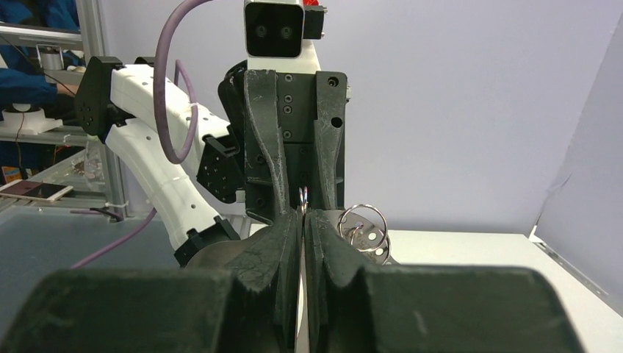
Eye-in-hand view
Prompt: Pixel (398, 192) is it farther from camera than pixel (502, 283)?
Response: yes

Prompt: What's the z-distance of pixel (64, 268) from the camera? Tell me briefly.
Response: Pixel (64, 268) sits 55.4 cm from the camera.

Prompt: Which of these is closer to the viewer: pixel (35, 145) or pixel (252, 198)? Tell me briefly.
Response: Of pixel (35, 145) and pixel (252, 198), the camera is closer to pixel (252, 198).

Prompt: Quick one: depth of pixel (173, 87)? Tell me briefly.
Response: The distance from the camera to pixel (173, 87) is 41.1 cm.

Prompt: distance from camera to pixel (27, 94)? Tell me briefly.
Response: In camera coordinates, pixel (27, 94) has a depth of 104.9 cm.

Prompt: Between pixel (398, 192) and pixel (27, 94), how far is it? Tell me briefly.
Response: Between pixel (27, 94) and pixel (398, 192), the distance is 122.7 cm.

